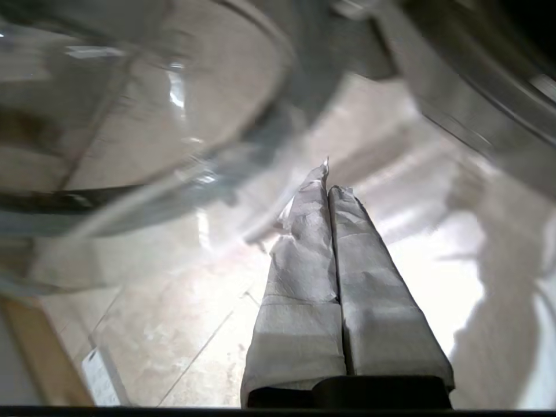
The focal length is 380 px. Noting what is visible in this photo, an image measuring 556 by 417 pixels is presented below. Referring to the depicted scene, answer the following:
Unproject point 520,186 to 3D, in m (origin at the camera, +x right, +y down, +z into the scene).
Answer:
(0.459, -0.042, 0.688)

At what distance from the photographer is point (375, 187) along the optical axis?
0.827m

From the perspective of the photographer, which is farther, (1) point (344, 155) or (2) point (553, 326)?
(1) point (344, 155)

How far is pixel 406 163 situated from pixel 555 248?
0.316m

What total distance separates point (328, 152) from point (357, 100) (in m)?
0.136

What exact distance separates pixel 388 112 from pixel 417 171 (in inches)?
5.98

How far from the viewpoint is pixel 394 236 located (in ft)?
2.595

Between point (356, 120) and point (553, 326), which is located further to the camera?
point (356, 120)

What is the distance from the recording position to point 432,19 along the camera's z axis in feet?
1.292

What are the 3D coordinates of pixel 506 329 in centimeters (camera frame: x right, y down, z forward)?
(42.1, 22.4, 66.9)

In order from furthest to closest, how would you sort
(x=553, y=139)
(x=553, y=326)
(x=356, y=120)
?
(x=356, y=120) → (x=553, y=326) → (x=553, y=139)

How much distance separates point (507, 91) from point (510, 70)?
1.01 inches

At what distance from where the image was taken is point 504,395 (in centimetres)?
65.7

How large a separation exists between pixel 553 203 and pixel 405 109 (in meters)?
0.341

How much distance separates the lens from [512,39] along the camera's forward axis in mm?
371

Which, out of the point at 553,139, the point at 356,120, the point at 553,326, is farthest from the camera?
the point at 356,120

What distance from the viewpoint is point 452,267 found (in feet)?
2.387

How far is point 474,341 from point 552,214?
276mm

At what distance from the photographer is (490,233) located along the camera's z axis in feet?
2.308

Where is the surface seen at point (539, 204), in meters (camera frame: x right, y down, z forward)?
(0.482, -0.008, 0.669)

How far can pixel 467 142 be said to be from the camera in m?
0.705

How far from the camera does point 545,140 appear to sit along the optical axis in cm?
44.5

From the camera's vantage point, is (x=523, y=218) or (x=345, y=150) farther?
(x=345, y=150)
